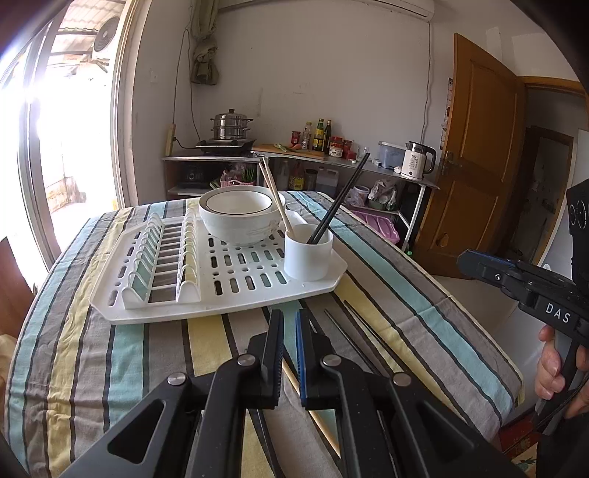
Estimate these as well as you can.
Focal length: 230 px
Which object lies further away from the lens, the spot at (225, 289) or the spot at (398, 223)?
The spot at (398, 223).
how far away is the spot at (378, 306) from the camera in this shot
31.1 centimeters.
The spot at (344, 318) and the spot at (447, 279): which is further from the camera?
The spot at (447, 279).
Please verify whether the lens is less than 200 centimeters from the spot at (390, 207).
Yes.
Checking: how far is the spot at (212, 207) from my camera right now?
37.5 centimeters.
